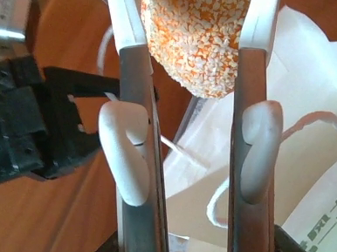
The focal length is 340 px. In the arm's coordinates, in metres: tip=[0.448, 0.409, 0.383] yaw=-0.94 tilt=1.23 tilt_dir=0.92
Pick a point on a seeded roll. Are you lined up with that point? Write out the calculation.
Seeded roll: pixel (201, 4)
Where the gripper would land if lowered vertically: (197, 242)
Offset right in the picture ≈ 0.022 m
Offset up in the picture ≈ 0.069 m
Picture right, in the arm's axes = (cos(yaw), sin(yaw)) = (cos(-0.94), sin(-0.94)) = (0.590, -0.808)
Picture up, in the arm's axes = (-sin(yaw), cos(yaw)) = (0.808, 0.590)
Move = offset right * picture right + offset up * picture up = 0.022 * (0.590, -0.808) + 0.069 * (0.808, 0.590) = (0.069, 0.023) m
New position = tip + move = (0.448, 0.409) + (0.069, 0.023) = (0.517, 0.432) m
Length of the move = sqrt(0.069^2 + 0.023^2) = 0.073 m
Lined up (within 0.02 m)? 0.073 >= 0.02, so no
